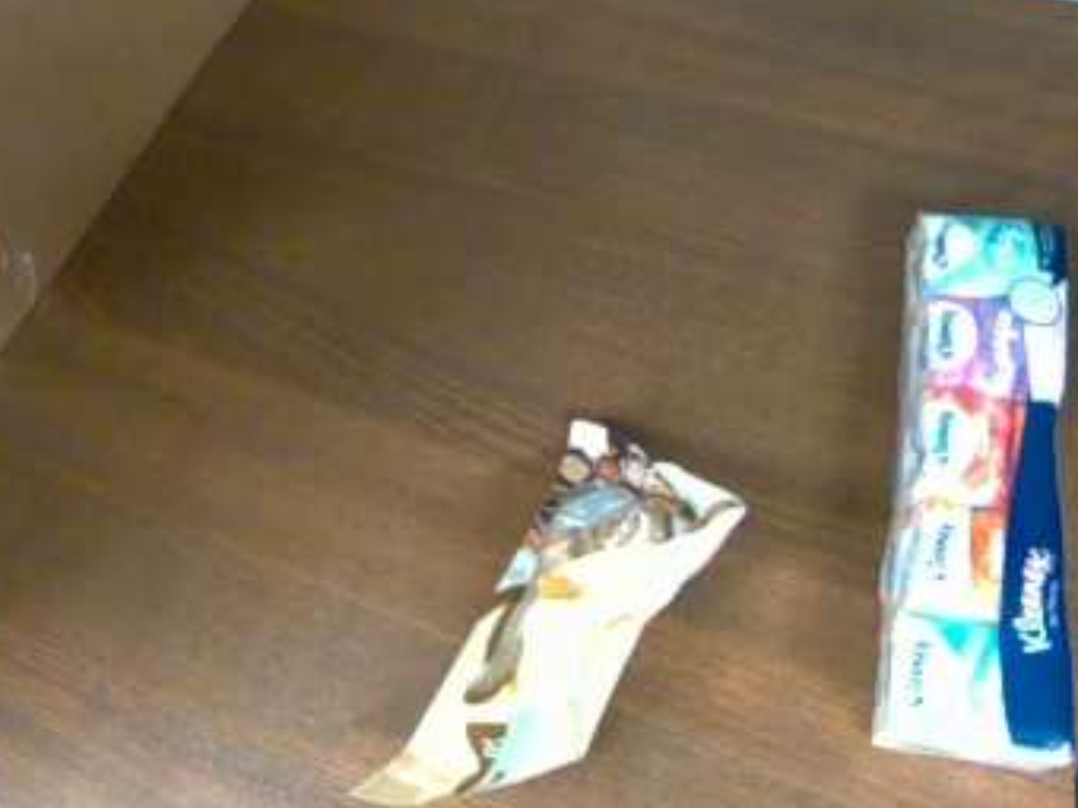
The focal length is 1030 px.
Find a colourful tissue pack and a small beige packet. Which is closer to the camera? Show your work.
Colourful tissue pack: at (971, 660), depth ≈ 43.1 cm
Small beige packet: at (635, 521), depth ≈ 48.1 cm
Compare the depths: 43.1 < 48.1
Answer: colourful tissue pack
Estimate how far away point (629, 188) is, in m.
0.640
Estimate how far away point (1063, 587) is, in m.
0.438
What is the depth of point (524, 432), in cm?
57.3
